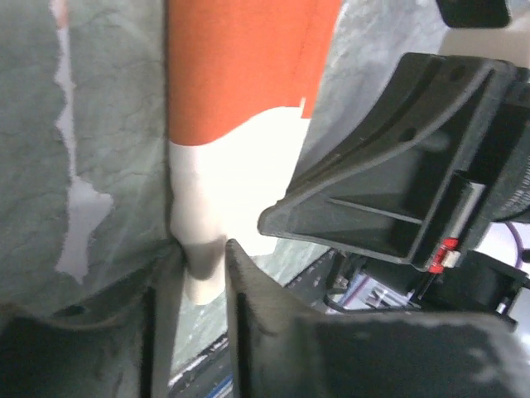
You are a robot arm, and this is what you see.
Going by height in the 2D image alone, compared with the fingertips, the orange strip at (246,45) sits higher.
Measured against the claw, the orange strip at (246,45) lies right.
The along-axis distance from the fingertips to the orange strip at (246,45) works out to 19 mm.
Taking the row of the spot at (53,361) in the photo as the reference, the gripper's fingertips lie above it.
